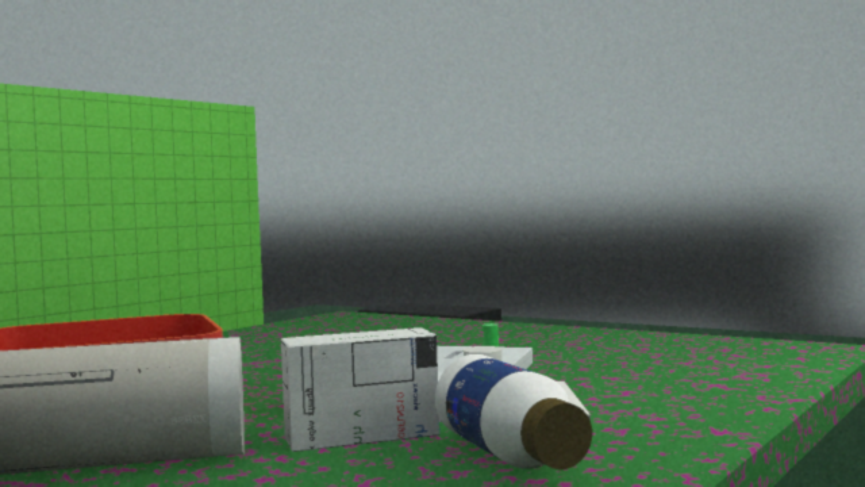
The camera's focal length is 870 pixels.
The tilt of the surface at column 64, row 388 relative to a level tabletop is 61°.
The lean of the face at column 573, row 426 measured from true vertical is 0°.
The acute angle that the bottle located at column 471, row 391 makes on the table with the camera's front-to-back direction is 22°.
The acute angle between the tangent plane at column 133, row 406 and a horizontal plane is 82°.
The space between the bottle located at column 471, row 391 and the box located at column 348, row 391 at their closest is 10 mm.
